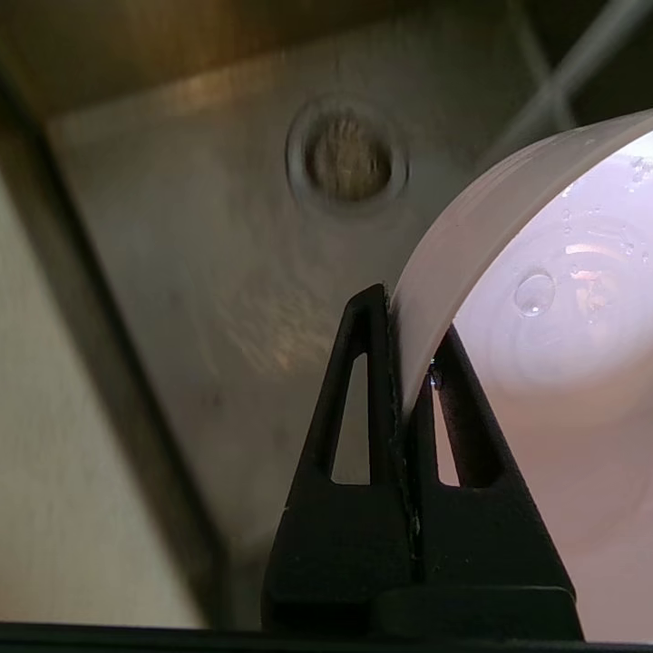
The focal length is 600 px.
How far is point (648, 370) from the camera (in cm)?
16.9
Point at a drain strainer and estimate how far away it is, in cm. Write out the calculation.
Location: (343, 151)
Opposite edges: (287, 155), (404, 155)
Apparent size = 404 − 287 = 117 px
Physical size ≈ 11.1 cm
Depth = focal length × physical size / apparent size = 600 × 11.1 / 117 = 56.9 cm
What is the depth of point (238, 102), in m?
0.51
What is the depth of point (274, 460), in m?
0.48
